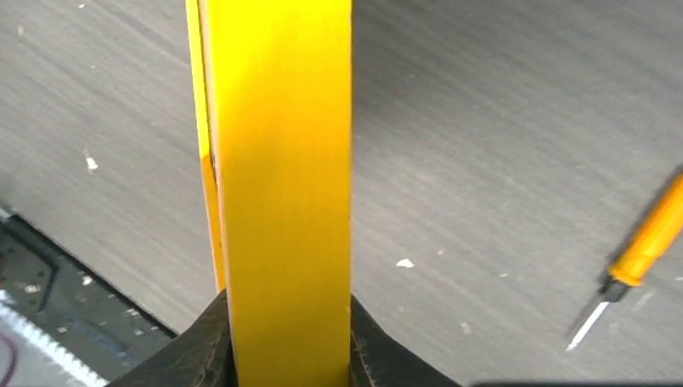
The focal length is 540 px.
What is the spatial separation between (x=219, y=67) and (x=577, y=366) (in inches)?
15.02

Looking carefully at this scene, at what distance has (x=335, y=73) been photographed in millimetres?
77

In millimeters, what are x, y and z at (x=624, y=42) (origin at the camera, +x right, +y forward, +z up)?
(158, 318, 84)

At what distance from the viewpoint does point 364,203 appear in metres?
0.39

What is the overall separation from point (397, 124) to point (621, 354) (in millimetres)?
217

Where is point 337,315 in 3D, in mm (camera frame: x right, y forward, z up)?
(-1, 90, -21)

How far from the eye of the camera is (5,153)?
1.579 ft

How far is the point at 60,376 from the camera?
0.55 meters

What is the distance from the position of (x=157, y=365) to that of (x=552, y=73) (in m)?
0.31

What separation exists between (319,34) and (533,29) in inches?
11.33

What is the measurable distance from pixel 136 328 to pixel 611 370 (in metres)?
0.40

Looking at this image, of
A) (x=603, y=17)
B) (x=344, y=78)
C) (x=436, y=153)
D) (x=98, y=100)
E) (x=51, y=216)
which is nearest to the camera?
(x=344, y=78)

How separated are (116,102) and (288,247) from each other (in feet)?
1.29

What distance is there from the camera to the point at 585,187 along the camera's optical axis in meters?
0.34

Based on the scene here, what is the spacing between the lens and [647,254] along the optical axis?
1.073 feet

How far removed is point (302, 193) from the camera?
0.08 meters

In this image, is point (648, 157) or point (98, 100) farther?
point (98, 100)

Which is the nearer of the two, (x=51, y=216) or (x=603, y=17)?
(x=603, y=17)

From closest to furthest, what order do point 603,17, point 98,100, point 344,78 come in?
point 344,78 → point 603,17 → point 98,100

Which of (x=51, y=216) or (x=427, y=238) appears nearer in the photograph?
(x=427, y=238)

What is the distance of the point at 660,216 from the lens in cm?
32.3

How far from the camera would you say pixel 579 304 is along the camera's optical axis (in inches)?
14.41

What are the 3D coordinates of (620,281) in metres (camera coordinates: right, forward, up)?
(0.172, 0.340, -0.055)
